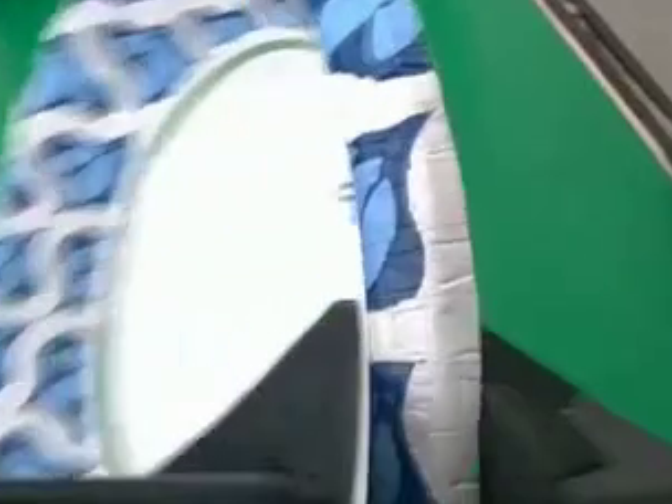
Give me the depth of the spot at (326, 500). Reply in plain English.
Answer:
The distance between the lens and the spot at (326, 500) is 5.6 cm.
Next: the spot at (449, 447) or the spot at (662, 147), which is closer to the camera? Reply in plain English.
Answer:
Between the spot at (449, 447) and the spot at (662, 147), the one more in the foreground is the spot at (449, 447).
Which is the more distant of the spot at (615, 310) and the spot at (107, 226)? Reply in plain English.
Answer:
Of the pair the spot at (615, 310) and the spot at (107, 226), the one farther out is the spot at (615, 310).
Which lies at a shorter distance from the camera: the spot at (113, 54) or the spot at (471, 476)? Reply in plain English.
Answer:
Of the spot at (113, 54) and the spot at (471, 476), the shallower in depth is the spot at (471, 476).
